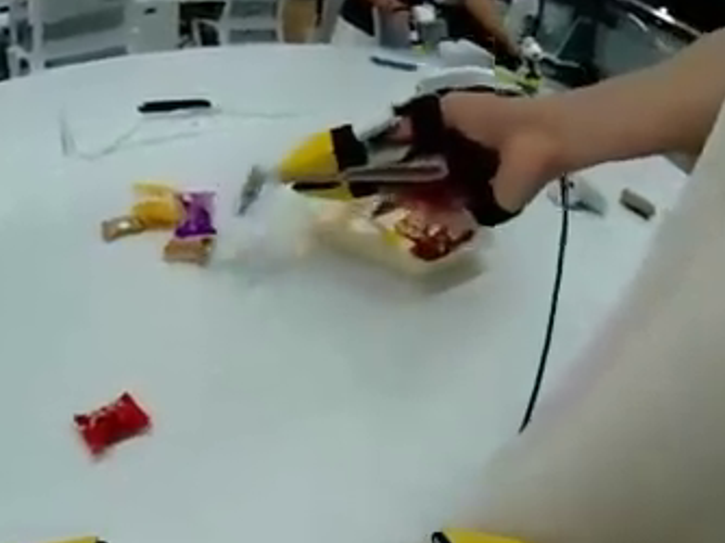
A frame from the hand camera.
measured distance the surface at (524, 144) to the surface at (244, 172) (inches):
15.4
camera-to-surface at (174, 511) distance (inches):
8.6
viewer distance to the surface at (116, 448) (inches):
9.4
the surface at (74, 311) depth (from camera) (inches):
12.6
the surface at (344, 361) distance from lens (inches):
13.6
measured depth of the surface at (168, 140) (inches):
24.9
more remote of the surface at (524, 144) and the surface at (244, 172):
surface at (244, 172)
